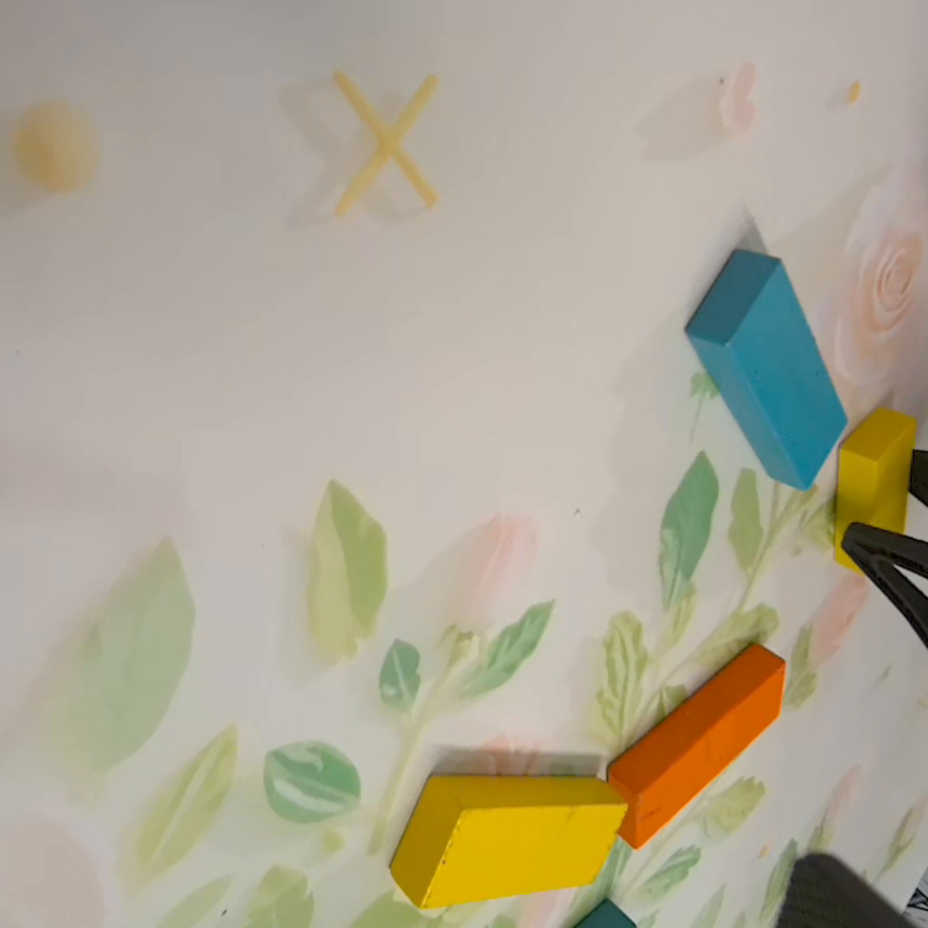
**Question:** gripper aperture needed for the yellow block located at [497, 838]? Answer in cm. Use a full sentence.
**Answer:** Measured across, the yellow block located at [497, 838] comes to 3.6 centimeters.

